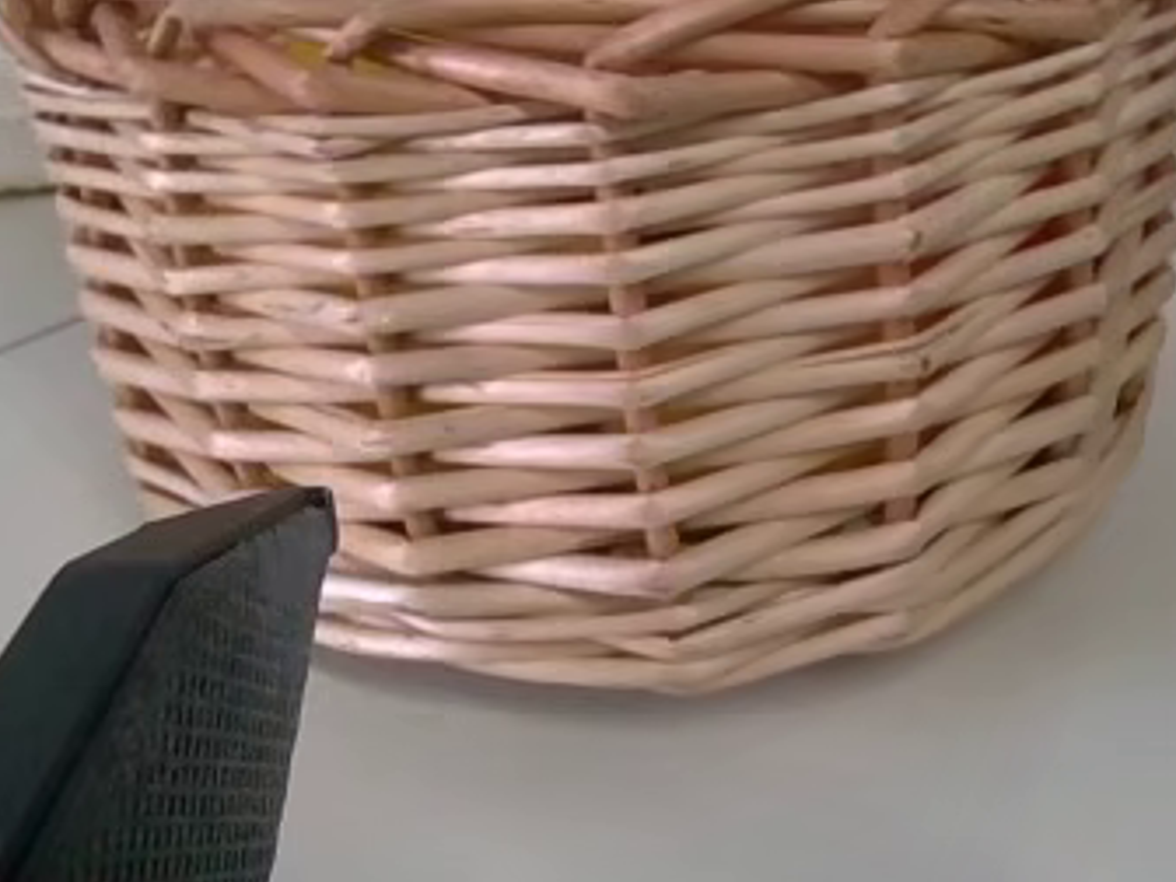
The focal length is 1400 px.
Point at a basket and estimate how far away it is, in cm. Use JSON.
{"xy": [694, 330], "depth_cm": 18.2}
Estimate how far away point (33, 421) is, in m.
0.295
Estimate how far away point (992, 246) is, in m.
0.191
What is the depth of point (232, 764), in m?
0.084
